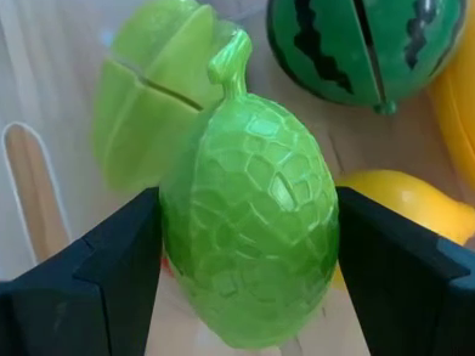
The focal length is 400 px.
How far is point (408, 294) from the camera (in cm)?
7.0
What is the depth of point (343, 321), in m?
0.161
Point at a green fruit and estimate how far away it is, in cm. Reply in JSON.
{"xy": [247, 192], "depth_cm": 8.4}
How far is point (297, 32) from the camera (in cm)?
12.8
